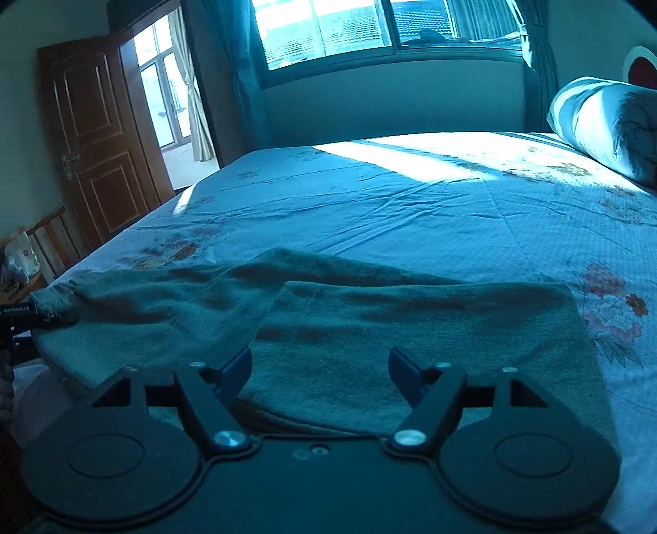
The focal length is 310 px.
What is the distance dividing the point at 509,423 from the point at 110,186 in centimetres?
245.6

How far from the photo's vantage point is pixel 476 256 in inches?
11.93

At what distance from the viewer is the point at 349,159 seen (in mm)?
828

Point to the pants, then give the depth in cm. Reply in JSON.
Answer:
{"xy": [370, 325], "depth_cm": 23.9}

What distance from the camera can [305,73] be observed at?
1492 millimetres

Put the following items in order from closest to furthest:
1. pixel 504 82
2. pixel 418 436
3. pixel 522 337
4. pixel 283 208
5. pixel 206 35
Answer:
pixel 418 436 → pixel 522 337 → pixel 283 208 → pixel 504 82 → pixel 206 35

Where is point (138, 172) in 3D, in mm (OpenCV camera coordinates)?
(-1462, -857, 1995)

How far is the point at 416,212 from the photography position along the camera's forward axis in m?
0.43

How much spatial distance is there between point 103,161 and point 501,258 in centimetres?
241.8

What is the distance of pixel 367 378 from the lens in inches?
7.83

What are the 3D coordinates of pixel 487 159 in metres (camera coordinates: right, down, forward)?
(0.397, -0.291, 0.619)

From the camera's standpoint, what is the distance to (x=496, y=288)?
0.23 metres

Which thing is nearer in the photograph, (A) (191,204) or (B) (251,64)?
(A) (191,204)

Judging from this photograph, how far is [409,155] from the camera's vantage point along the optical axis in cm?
75.8

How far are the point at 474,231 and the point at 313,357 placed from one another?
0.884 feet

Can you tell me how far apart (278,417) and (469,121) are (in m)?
1.74

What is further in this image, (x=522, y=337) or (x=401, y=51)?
(x=401, y=51)

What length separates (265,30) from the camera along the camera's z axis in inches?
57.44
